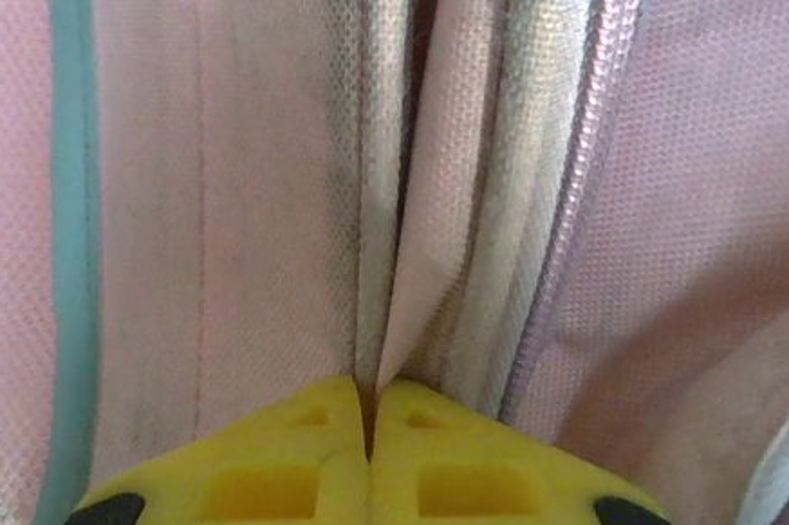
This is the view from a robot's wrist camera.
Still short of the backpack seen at 230,87 after the jaws advance 0.8 centimetres straight ahead? Write 1 for yes and 0 for no. -> 1
right shift needed to reach the backpack seen at 230,87? Write 1 for yes and 0 for no. -> 0
Up or down, in the image from the gripper's camera, to point the fingers at the backpack seen at 230,87? -> Up
